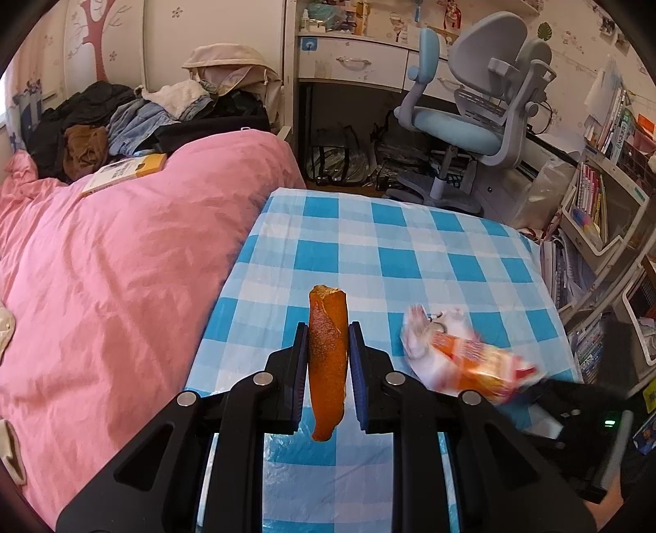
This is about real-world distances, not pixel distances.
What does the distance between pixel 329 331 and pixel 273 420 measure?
57 mm

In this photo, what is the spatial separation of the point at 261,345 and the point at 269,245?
0.148 meters

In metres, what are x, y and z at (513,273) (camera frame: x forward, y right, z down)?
(0.340, 0.316, 0.011)

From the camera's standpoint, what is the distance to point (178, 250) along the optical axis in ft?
0.912

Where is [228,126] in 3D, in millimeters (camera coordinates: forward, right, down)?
(556, -259, -370)

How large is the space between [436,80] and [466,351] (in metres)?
1.048

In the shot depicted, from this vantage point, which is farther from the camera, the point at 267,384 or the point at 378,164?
the point at 378,164

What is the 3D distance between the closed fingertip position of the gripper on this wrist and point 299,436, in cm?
12.5

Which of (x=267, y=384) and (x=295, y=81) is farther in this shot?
(x=295, y=81)

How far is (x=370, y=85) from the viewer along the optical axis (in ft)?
2.604

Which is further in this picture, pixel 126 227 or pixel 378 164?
pixel 378 164

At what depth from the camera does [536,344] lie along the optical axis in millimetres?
248

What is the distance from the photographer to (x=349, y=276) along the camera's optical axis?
0.316 m

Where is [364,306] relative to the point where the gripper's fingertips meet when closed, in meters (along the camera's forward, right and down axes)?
(0.155, 0.044, 0.011)

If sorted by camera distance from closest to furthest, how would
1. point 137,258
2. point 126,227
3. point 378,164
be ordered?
point 137,258 → point 126,227 → point 378,164

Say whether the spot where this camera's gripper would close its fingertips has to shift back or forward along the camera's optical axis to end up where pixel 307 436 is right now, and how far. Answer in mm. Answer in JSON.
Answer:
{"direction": "forward", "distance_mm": 52}

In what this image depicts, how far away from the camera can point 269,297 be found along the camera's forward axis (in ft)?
0.927

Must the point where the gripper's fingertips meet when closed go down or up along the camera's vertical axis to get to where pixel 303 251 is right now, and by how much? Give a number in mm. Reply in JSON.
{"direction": "up", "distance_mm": 57}

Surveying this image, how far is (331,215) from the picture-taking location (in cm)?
39.9

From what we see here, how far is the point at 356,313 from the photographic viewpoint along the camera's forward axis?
27.9 cm

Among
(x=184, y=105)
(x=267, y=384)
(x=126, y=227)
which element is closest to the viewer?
(x=267, y=384)

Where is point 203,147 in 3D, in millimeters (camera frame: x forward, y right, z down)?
(473, -276, -268)

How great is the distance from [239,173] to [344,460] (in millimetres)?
452

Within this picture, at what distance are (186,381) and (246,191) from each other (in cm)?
31.8

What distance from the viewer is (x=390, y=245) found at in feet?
1.192

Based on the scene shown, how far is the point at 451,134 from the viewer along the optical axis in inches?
23.56

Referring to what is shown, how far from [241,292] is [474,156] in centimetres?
76.5
